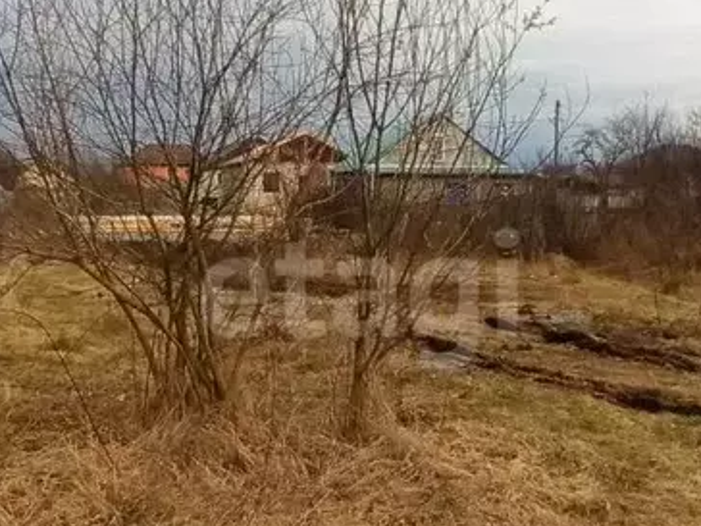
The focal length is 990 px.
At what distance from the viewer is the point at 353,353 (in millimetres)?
5886

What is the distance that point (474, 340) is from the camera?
33.9 ft

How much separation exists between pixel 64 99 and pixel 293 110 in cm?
120

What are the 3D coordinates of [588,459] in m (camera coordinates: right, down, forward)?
(1.35, 1.11, 5.52)

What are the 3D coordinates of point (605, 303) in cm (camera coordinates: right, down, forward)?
(341, 55, 1308)

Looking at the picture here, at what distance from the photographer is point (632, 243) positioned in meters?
17.7

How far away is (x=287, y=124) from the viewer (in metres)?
5.36

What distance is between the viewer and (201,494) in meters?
4.49

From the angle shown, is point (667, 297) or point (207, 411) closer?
point (207, 411)

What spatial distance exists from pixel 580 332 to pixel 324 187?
5.96 meters

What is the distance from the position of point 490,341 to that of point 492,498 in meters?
5.60

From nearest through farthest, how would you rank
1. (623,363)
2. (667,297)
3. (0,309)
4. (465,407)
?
(465,407), (623,363), (0,309), (667,297)

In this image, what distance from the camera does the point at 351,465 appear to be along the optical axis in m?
4.91

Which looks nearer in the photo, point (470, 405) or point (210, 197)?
point (210, 197)

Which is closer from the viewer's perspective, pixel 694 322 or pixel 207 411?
pixel 207 411

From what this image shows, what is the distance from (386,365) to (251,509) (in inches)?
104

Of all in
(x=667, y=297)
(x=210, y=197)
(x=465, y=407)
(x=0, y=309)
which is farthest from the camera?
(x=667, y=297)

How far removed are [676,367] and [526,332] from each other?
2.30 meters

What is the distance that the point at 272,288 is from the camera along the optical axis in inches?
237

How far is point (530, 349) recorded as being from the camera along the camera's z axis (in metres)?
9.77

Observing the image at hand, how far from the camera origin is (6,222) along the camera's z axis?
5.67m

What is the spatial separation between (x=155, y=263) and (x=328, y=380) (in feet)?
5.75

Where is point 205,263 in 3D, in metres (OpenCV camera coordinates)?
(-0.79, 0.00, 5.39)
